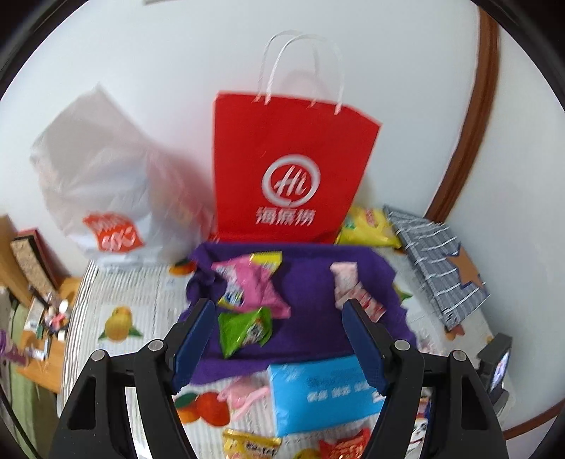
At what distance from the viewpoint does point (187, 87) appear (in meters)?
0.269

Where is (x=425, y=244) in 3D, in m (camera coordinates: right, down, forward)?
(0.387, -0.001, 0.479)

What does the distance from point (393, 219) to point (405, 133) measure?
0.221 metres

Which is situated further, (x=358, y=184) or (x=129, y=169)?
(x=358, y=184)

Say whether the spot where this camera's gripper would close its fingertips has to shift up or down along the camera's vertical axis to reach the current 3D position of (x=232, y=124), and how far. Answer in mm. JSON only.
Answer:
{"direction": "up", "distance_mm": 182}

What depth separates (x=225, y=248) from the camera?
1.193ft

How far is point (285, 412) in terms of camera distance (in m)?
0.175

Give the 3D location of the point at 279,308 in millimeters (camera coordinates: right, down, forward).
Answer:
(1, 90, 297)

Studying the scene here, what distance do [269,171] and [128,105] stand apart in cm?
29.0

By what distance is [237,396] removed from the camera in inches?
7.46

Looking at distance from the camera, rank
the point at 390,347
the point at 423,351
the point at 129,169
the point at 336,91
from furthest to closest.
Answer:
the point at 336,91
the point at 423,351
the point at 129,169
the point at 390,347

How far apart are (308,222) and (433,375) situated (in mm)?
323

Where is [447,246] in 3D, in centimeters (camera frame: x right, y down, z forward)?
(48.3, 0.5, 48.3)

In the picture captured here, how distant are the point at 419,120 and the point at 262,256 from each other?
0.499m

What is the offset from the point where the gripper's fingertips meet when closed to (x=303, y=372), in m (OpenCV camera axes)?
(0.027, 0.107, 0.080)

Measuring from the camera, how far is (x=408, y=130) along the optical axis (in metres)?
0.404

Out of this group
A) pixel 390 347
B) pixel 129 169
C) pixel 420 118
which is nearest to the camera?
pixel 390 347

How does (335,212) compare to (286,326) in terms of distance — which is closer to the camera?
(286,326)

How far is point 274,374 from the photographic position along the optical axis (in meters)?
0.207

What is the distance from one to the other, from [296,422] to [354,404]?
0.225 feet

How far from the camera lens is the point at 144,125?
0.952 ft

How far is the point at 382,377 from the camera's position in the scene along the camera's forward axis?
0.202 ft

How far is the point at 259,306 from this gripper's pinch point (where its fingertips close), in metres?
0.167

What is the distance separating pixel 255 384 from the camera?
238 millimetres

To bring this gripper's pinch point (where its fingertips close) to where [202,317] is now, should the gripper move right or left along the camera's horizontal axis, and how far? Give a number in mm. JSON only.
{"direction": "left", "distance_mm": 36}

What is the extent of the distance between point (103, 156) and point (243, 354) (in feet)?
0.994

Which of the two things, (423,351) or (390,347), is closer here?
(390,347)
